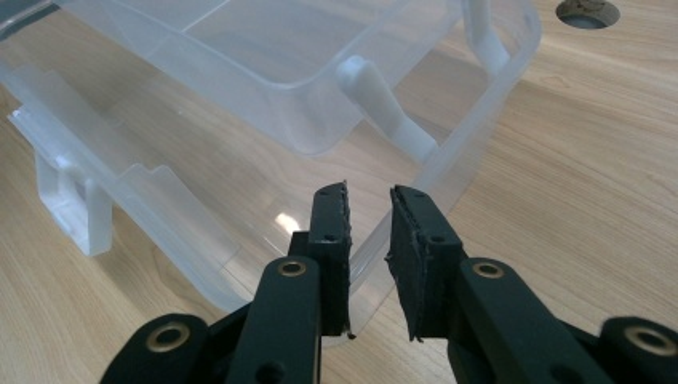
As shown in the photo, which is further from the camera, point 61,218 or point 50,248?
point 50,248

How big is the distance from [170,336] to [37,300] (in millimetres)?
242

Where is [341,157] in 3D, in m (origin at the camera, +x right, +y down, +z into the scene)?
(0.002, -0.025, 0.258)

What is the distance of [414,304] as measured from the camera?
0.262 ft

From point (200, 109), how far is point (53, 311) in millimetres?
183

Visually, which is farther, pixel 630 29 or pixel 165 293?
pixel 630 29

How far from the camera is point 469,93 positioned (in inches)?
10.92

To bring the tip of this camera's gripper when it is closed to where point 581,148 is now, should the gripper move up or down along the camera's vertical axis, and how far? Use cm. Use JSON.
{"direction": "up", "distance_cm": 3.6}

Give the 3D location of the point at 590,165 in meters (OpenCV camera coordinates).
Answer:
(0.167, -0.017, 0.228)

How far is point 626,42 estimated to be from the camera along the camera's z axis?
28.6 cm

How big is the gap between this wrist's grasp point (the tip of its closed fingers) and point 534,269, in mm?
138

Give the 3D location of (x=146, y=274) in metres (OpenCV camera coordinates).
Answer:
(-0.125, 0.054, 0.225)

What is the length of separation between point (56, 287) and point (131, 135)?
134 millimetres

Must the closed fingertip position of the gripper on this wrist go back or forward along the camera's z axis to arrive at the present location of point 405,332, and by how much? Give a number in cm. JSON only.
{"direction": "forward", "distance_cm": 7.5}

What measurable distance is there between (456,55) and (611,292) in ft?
0.70

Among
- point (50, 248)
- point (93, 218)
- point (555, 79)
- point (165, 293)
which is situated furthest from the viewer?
point (555, 79)

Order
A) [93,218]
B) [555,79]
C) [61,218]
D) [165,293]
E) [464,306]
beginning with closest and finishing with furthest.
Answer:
[464,306] → [93,218] → [61,218] → [165,293] → [555,79]

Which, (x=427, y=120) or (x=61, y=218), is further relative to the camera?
(x=427, y=120)

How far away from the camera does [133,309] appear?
213 millimetres

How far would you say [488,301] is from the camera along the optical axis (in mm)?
61

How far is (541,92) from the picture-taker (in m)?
0.27

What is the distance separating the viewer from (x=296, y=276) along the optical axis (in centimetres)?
7.0

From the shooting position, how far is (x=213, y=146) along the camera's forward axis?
28.1 cm

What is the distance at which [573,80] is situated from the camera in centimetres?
27.0

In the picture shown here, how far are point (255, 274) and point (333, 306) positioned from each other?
0.15 meters

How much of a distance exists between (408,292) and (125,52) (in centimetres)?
42.2

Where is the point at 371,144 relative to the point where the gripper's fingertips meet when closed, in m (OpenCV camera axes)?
(0.016, -0.042, 0.149)
